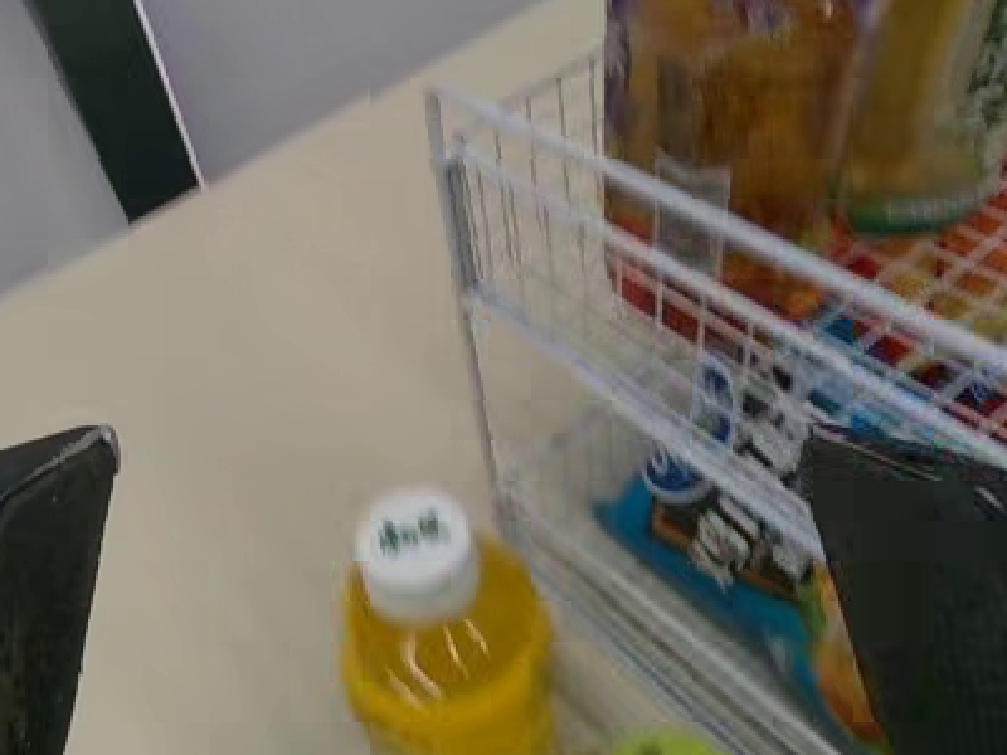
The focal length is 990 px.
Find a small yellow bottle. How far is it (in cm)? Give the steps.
Location: (446, 643)
Edges: (347, 687), (548, 669)
Size in pixels = √((548 − 347)² + (687 − 669)²) = 202 px
Actual size ≈ 5.3 cm
Depth = focal length × actual size ÷ size in pixels = 990 × 5.3 ÷ 202 = 26.0 cm
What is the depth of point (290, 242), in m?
0.588
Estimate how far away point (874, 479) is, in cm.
8.9
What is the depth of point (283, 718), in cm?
37.8
